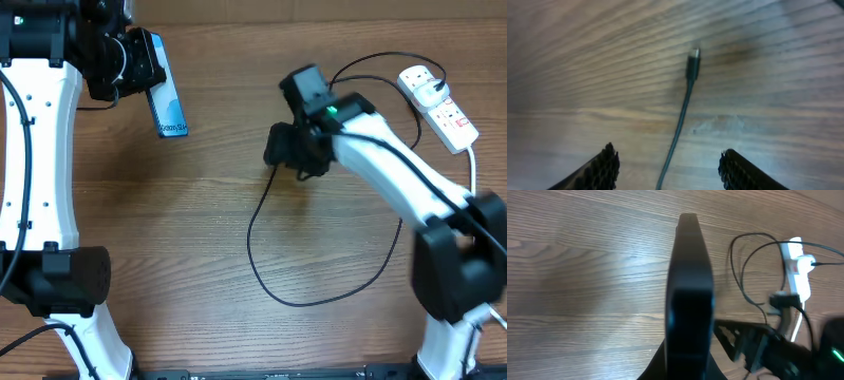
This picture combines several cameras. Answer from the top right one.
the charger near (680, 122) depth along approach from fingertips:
3.0 inches
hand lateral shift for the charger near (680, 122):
right: 0.2 inches
